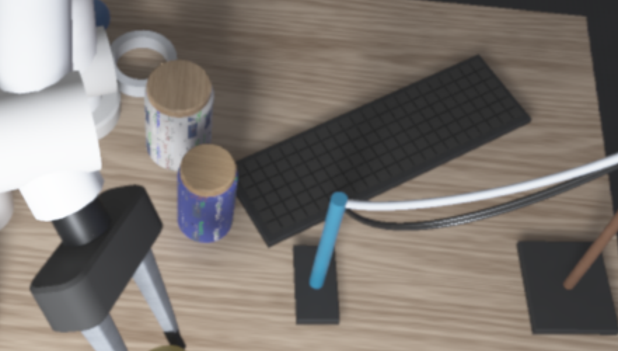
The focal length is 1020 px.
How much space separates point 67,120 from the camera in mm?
836

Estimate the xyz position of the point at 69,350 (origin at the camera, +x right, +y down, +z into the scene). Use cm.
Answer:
(-29.0, 21.1, 123.2)

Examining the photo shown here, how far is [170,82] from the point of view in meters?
1.274

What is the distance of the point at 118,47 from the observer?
143.9cm

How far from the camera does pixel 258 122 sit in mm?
1429

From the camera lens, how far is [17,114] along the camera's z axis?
0.826 m

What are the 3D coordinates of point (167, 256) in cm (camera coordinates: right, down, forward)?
(-18.2, 10.4, 131.0)

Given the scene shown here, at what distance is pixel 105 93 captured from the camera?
52.05 inches

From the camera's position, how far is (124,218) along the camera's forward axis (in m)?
0.927

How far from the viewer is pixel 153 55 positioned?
1468 millimetres
